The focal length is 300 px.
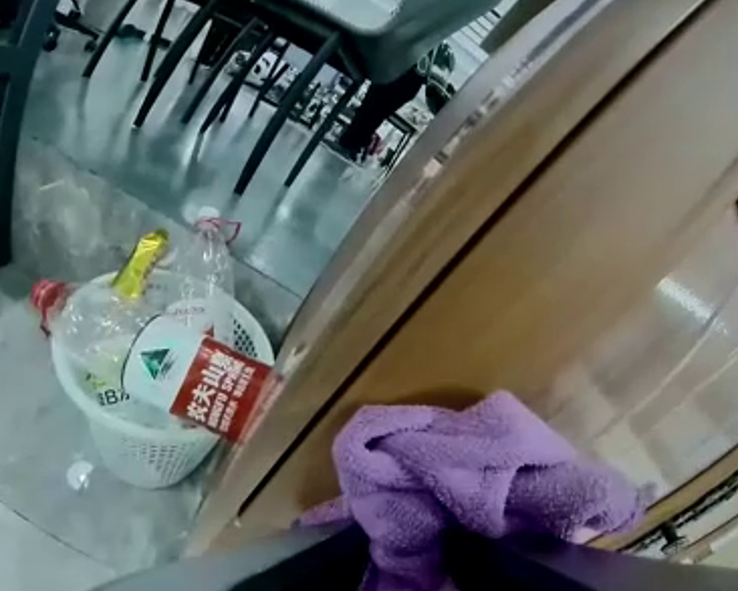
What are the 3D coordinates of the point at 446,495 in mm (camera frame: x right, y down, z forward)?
(20, 53, 68)

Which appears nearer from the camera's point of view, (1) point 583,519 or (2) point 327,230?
(1) point 583,519

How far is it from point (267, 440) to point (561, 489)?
3.54 inches

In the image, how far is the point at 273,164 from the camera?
3.626 ft

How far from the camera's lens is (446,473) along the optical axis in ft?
0.231

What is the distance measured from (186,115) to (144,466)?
105.9 centimetres

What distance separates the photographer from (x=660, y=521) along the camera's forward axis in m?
0.115

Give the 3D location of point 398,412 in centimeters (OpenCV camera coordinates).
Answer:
(0.8, 3.3, 8.2)

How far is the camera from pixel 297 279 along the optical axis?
0.557 meters

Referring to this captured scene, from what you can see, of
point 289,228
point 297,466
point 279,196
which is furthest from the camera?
point 279,196

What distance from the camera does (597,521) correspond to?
0.185 feet

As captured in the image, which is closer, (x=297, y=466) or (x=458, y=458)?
(x=458, y=458)

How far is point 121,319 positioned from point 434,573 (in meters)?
0.329

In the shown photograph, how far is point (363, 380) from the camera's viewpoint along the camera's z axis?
76 mm

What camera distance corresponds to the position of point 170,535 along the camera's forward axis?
0.335 m

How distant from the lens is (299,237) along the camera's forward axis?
0.719 meters

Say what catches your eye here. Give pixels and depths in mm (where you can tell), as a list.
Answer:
- door (646,241): 57 mm
- basket (111,404)
- bunched purple cloth (466,497): 66 mm
- red-labelled packet (222,384): 254 mm

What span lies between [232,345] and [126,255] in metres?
0.316
